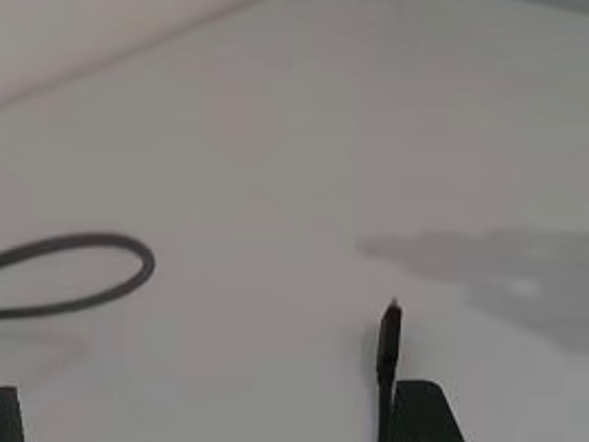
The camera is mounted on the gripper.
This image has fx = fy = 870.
Query: Would the point at 246,425 be more than 20 centimeters from the camera in this shot? (yes/no)
Result: yes
Query: How much further away from here is the point at 366,36 than the point at 49,217?
Result: roughly 24.3 centimeters
Query: delta depth the point at 215,211 vs the small plug at 388,329?
Result: roughly 8.4 centimeters
Query: The point at 491,25 and the point at 220,355: which of them is farther from the lens?
Result: the point at 491,25
Query: What's the depth to the point at 246,327?
Result: roughly 36.6 centimeters
Query: From the point at 491,25, how far is the point at 366,36?
Result: roughly 10.1 centimeters
